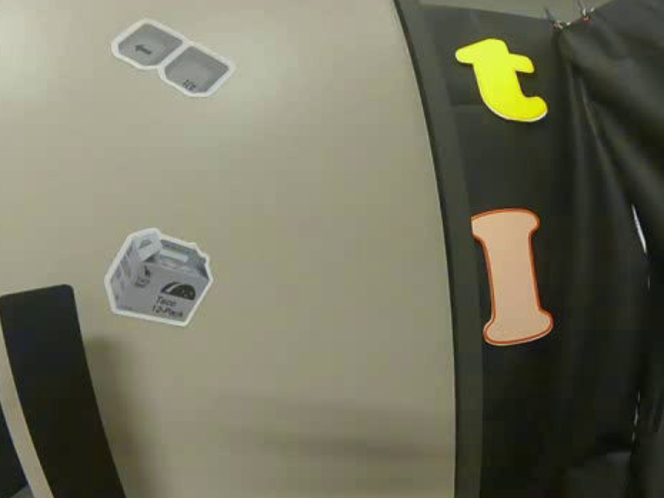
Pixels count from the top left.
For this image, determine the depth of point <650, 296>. approximately 81.4 cm
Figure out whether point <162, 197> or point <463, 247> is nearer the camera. point <162, 197>
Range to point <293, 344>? approximately 24.5 cm
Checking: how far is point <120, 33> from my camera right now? approximately 23.1 cm
